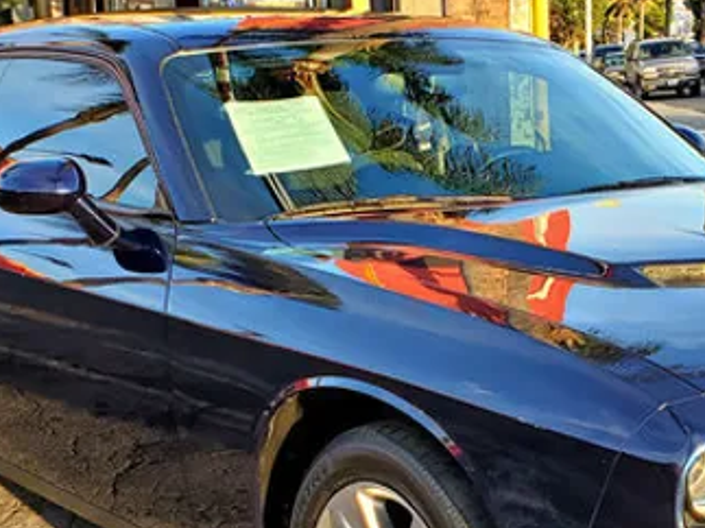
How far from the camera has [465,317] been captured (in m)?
2.68

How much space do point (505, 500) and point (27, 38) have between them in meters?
2.60

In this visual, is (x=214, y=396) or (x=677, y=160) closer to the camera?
(x=214, y=396)

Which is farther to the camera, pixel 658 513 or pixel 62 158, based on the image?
pixel 62 158

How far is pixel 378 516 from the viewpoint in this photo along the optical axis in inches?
112

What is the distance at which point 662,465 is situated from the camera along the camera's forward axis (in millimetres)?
2218

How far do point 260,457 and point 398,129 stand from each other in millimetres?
1105

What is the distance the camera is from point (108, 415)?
3.64 meters

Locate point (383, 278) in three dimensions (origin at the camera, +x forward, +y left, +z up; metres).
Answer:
(2.94, -0.06, -0.03)

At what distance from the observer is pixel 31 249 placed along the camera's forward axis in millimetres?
3918

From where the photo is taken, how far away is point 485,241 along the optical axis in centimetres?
312

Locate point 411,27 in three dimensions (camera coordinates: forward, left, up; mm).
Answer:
(4308, -175, 690)

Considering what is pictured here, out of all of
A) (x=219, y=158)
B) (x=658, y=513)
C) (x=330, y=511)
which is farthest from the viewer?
(x=219, y=158)

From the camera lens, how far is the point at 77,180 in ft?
11.8

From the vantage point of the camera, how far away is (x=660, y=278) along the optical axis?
283cm

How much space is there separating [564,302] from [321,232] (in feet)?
2.55

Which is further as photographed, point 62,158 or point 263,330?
point 62,158

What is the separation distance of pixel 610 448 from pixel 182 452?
1.37 meters

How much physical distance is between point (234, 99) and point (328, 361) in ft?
3.47

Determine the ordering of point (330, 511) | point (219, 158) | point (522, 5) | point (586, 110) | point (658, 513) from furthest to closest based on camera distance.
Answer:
point (522, 5) > point (586, 110) > point (219, 158) > point (330, 511) > point (658, 513)

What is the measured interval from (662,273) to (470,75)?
4.71 feet

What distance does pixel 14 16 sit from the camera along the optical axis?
1981 cm

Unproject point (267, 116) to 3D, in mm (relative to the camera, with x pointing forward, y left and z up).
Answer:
(3678, 206, 362)
